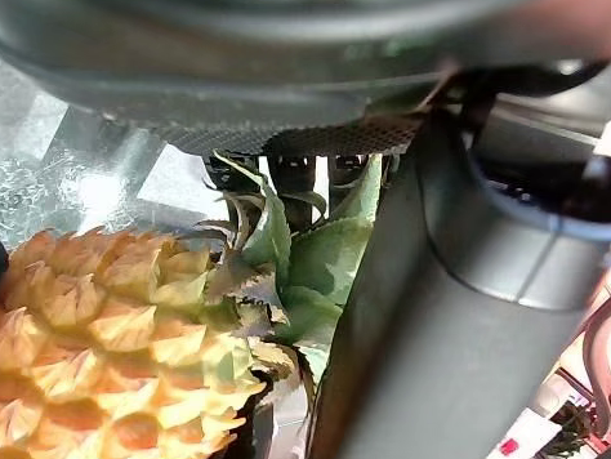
What is the distance between the camera and point (373,85)? -> Approximately 5.3 centimeters.
So how much further back is point (84,166) than point (387,406), then? -> by 21.2 centimeters
In this picture, how far from the camera is point (402,386)? -> Approximately 6.4 centimeters.
What is the distance between the camera and point (168,88)? -> The camera is 5.4 centimeters from point (168,88).
